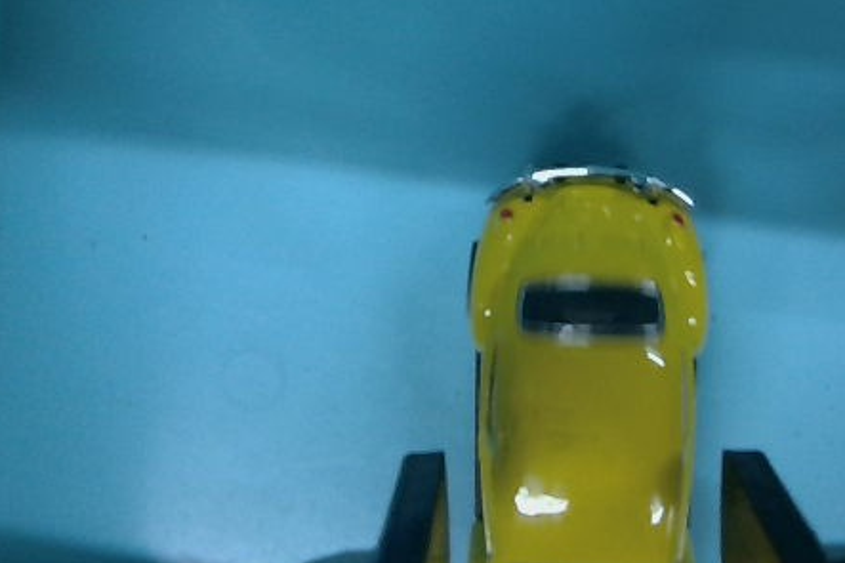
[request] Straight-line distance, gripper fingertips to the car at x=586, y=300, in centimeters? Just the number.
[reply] 3.8
